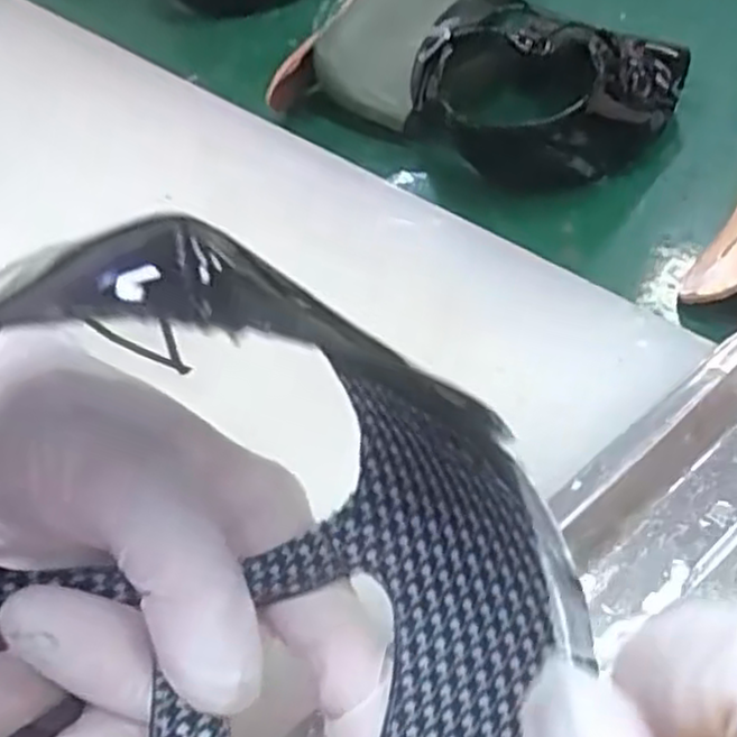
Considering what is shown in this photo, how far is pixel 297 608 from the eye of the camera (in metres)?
0.197

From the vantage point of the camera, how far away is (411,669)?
0.184 m

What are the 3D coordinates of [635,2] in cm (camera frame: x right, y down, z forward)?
(20.8, -26.6, 62.7)

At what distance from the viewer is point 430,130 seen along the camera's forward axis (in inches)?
21.61

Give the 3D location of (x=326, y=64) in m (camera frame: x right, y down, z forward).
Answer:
(-0.013, -0.188, 0.588)

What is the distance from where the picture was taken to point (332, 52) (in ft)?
1.920

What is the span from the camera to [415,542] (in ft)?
0.635

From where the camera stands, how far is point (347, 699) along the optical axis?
0.187 meters

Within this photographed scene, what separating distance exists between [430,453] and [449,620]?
40 mm

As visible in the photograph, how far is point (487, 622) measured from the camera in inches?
7.13

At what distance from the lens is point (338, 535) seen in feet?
0.656

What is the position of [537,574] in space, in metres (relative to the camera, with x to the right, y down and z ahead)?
(0.038, 0.046, 0.170)

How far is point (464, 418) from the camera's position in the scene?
0.526ft
